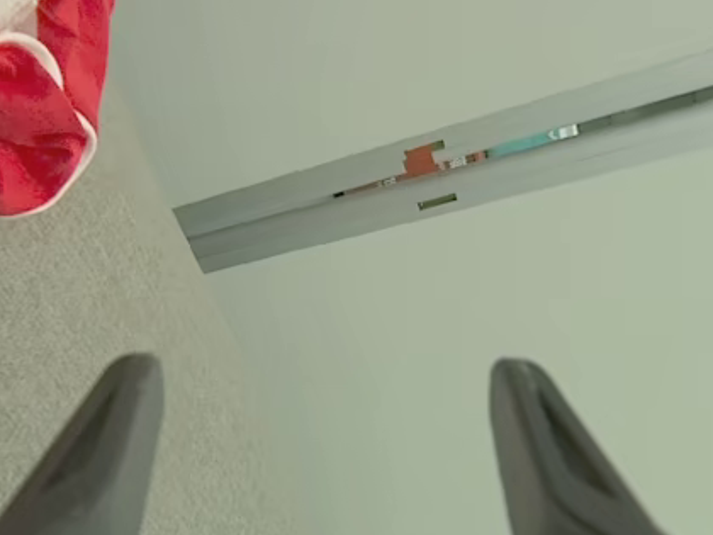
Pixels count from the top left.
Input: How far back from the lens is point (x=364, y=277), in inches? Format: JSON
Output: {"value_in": 31.9}
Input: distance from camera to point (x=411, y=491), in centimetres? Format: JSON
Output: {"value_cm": 94.1}
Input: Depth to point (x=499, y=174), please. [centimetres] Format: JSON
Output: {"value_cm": 75.5}
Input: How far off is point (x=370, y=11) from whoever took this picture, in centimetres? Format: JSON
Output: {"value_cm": 68.9}
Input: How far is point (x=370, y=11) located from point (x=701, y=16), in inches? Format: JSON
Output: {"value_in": 10.2}
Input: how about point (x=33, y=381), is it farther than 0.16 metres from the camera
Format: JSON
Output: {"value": true}
